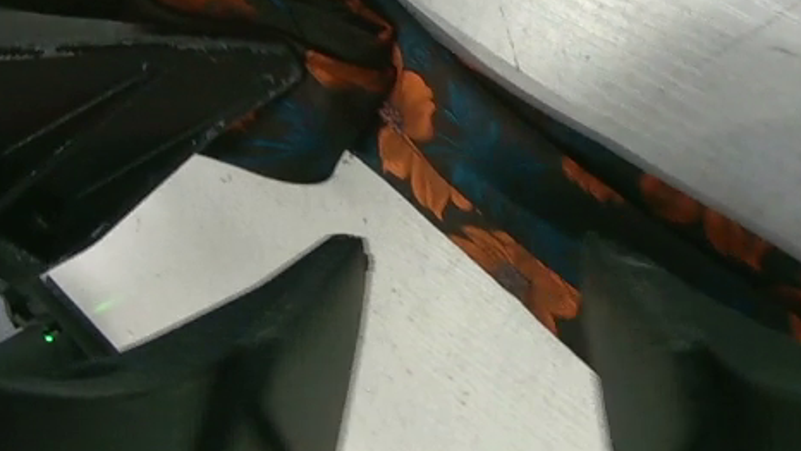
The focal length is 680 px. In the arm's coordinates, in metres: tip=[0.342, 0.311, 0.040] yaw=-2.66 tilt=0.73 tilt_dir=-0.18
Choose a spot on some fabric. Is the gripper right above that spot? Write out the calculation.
Fabric: pixel (511, 183)
Spot straight below the gripper: (524, 172)
Gap right in the picture ≈ -0.003 m
Gap up in the picture ≈ -0.004 m
Picture right, in the arm's axes = (cos(yaw), sin(yaw)) = (cos(-2.66), sin(-2.66)) = (-0.886, -0.463)
Picture up, in the arm's axes = (-sin(yaw), cos(yaw)) = (0.463, -0.886)
Move = gap right × picture right + gap up × picture up = -0.003 × (-0.886, -0.463) + (-0.004) × (0.463, -0.886) = (0.001, 0.005) m
Goal = tip + move = (0.342, 0.311) + (0.001, 0.005) = (0.343, 0.316) m
Length of the move = √(0.001² + 0.005²) = 0.005 m
Lined up (within 0.02 m)? 0.005 < 0.02, so yes
